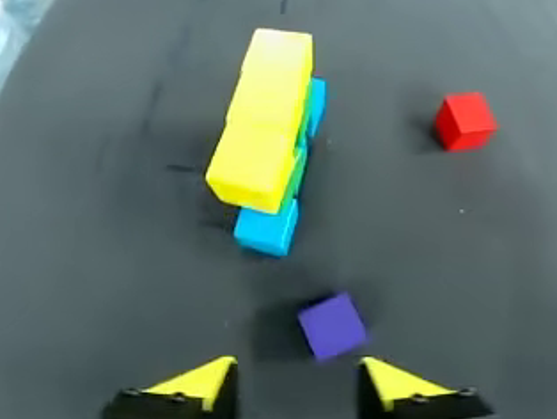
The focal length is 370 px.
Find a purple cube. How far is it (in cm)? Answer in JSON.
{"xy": [334, 329], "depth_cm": 19.7}
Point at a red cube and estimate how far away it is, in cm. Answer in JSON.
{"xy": [463, 125], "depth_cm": 22.7}
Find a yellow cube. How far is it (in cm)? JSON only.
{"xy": [254, 158], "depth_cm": 16.0}
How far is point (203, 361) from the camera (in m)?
0.222
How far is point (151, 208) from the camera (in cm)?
25.1
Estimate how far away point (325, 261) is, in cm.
23.7
